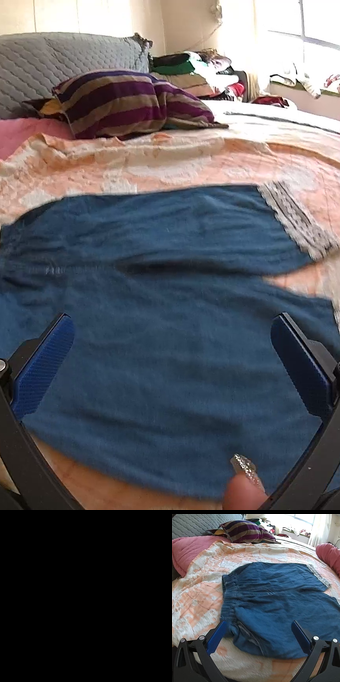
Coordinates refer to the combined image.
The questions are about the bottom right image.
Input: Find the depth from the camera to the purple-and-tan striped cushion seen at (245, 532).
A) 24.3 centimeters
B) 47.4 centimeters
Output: B
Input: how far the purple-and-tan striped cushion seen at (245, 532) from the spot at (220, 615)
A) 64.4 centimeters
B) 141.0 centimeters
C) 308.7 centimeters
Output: A
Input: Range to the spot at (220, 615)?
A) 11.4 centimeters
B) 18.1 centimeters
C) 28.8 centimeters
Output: B
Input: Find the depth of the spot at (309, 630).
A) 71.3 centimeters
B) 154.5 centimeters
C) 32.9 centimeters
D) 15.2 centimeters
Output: D
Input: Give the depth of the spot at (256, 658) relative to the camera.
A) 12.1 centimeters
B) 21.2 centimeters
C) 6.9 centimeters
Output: A
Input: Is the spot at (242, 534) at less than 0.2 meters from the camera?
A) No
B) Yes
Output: A
